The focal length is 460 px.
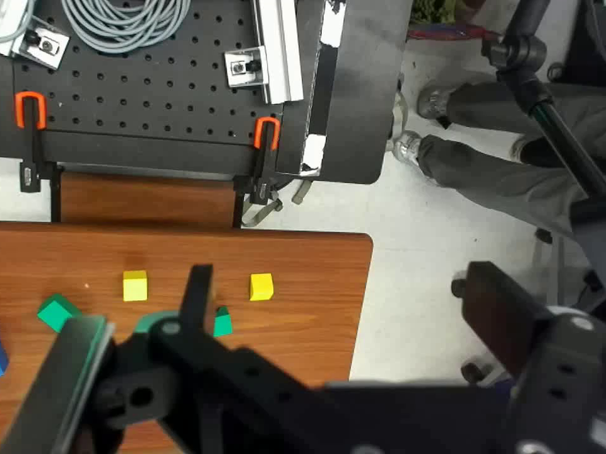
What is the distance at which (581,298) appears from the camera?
65.13 inches

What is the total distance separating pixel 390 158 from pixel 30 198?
3.357 feet

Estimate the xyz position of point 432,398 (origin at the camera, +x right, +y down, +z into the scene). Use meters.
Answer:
(0.026, 0.034, 0.095)

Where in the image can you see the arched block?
(223,323)

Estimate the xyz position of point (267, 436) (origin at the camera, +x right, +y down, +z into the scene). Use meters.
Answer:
(-0.006, 0.036, 0.078)

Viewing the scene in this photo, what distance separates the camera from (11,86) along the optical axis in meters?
0.479

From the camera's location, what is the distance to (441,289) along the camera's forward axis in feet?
5.353

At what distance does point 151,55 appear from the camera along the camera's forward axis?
508 millimetres

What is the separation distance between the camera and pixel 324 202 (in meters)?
1.395

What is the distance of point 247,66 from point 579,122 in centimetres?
77.1

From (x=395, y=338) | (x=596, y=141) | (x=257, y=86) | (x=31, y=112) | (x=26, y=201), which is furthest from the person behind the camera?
(x=395, y=338)

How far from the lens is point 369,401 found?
0.091 metres

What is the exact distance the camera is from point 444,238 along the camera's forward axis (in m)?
1.571

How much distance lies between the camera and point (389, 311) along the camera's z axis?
159.2cm

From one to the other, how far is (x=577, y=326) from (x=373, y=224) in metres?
1.357

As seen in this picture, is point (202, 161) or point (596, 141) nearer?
point (202, 161)

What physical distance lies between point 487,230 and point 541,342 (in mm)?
1609

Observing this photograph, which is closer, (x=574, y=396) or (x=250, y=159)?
(x=574, y=396)

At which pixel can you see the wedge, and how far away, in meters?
[261, 287], 0.642 meters
